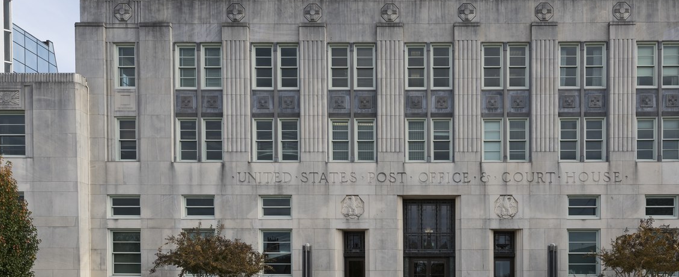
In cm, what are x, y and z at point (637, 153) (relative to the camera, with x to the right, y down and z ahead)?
(1351, 67, 2837)

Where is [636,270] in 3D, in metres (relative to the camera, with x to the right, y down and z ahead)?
(11.15, 4.97, 23.60)

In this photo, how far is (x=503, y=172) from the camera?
28920 mm

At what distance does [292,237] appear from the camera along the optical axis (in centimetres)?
2997

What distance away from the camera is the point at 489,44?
2951 centimetres

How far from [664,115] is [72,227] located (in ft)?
87.8

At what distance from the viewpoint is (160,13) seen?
102 feet

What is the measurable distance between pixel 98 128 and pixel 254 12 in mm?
8733

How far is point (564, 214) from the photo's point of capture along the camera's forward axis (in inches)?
1123

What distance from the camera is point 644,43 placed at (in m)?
28.5

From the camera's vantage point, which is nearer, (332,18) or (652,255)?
(652,255)

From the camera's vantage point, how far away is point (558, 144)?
94.3 feet

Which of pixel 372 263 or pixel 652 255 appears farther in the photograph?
pixel 372 263

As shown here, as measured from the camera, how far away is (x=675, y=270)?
2183 centimetres

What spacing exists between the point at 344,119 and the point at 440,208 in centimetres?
606

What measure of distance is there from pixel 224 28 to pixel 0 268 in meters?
13.1

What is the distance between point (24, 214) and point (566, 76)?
2307 centimetres

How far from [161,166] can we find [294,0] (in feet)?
31.7

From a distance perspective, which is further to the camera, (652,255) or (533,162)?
(533,162)

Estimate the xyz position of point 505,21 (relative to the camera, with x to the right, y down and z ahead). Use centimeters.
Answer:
(763, -536, 2932)

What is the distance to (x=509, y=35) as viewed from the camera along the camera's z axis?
2931cm
